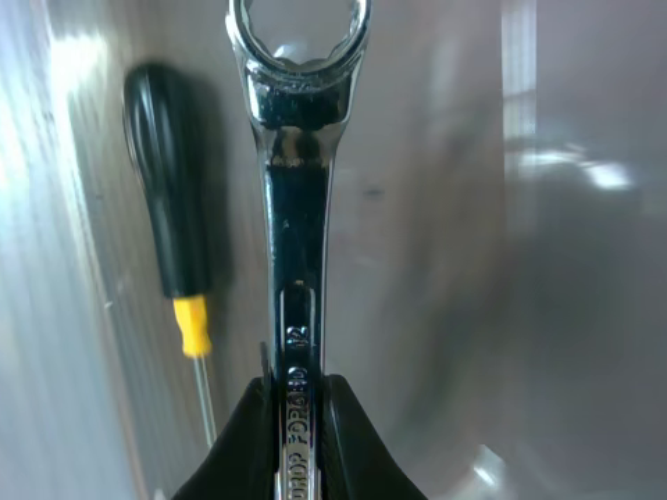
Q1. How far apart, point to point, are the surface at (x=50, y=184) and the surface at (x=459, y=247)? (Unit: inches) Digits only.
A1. 6.1

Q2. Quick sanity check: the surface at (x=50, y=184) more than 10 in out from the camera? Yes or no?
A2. no

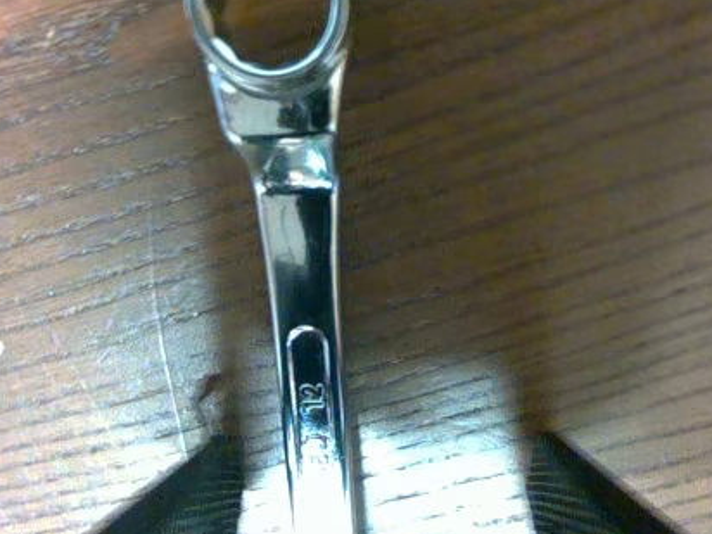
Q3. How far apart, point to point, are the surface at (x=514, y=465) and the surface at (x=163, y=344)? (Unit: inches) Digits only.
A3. 2.5

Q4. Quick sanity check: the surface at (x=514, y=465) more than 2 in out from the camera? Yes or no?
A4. yes

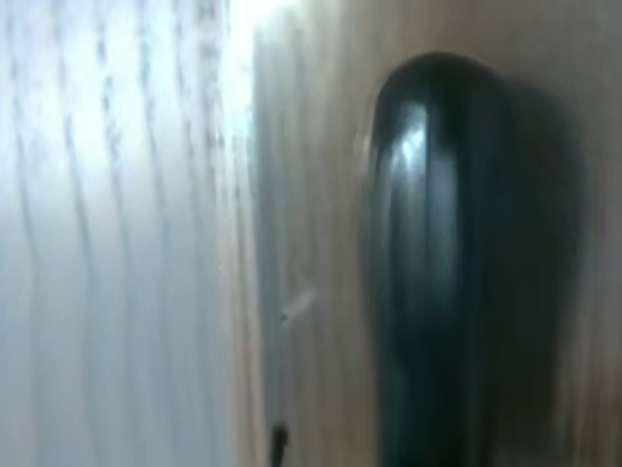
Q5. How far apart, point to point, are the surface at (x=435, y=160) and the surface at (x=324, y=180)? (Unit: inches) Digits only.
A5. 1.3

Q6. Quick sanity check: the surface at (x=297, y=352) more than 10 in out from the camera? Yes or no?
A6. no

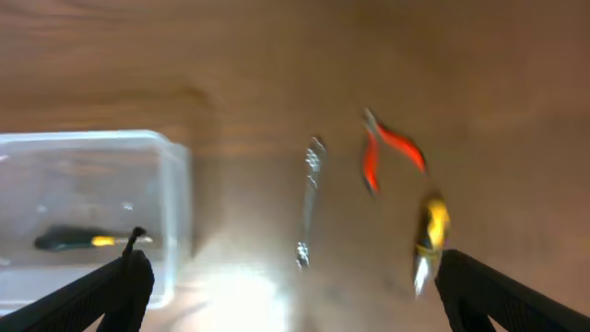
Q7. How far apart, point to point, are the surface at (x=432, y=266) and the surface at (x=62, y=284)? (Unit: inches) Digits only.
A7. 20.0

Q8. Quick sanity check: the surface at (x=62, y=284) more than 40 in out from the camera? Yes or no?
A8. no

